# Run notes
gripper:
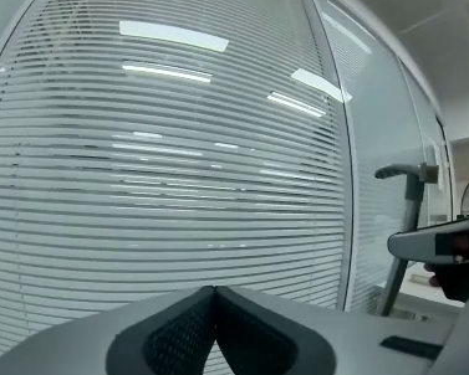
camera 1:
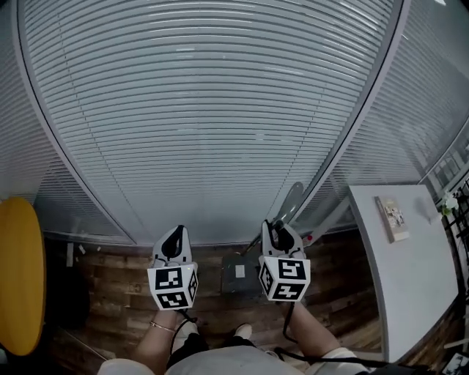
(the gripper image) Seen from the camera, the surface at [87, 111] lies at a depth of 30.7 centimeters.
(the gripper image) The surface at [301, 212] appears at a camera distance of 49.9 centimeters.
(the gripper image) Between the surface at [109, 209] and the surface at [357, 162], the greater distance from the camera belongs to the surface at [357, 162].
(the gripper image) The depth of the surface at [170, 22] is 40.1 centimeters.
